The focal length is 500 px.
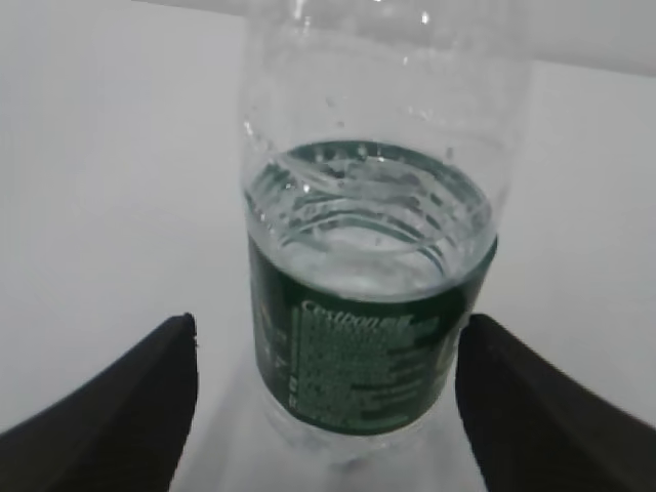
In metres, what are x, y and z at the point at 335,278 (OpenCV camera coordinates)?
(0.001, 0.010, 0.103)

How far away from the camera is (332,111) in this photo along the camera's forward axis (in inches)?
12.40

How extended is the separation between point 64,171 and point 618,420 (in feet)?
0.854

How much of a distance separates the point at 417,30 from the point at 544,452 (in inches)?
15.09

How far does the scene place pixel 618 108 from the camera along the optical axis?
33.4cm

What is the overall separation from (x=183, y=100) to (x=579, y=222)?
23.6cm

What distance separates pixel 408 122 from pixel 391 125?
0.040ft

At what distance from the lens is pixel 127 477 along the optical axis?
8.0cm

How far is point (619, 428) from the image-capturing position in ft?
0.240

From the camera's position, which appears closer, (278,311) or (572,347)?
(278,311)

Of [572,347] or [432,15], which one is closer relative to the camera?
[572,347]

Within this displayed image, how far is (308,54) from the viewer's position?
37.2cm

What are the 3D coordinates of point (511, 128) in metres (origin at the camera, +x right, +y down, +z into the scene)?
(0.111, -0.061, 0.310)

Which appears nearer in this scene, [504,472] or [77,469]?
[77,469]

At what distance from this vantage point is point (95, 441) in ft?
0.233

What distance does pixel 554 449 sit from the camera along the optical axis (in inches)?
3.00

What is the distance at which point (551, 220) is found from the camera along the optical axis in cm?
24.7

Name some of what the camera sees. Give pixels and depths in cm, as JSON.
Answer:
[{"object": "bottle", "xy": [368, 338], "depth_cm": 10.8}]
